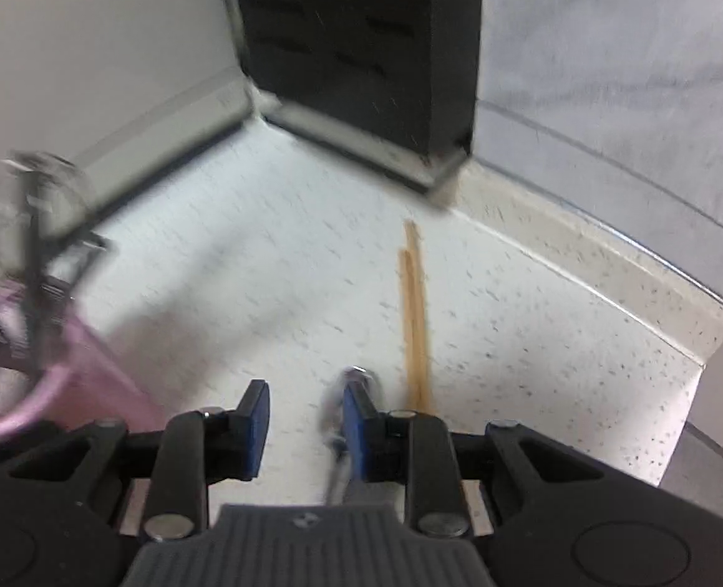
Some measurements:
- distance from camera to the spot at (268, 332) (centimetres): 28.3
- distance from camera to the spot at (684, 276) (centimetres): 24.1
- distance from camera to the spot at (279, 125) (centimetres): 34.2
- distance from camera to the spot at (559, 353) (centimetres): 26.2
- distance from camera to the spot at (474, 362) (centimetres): 26.4
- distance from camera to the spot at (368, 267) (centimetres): 31.0
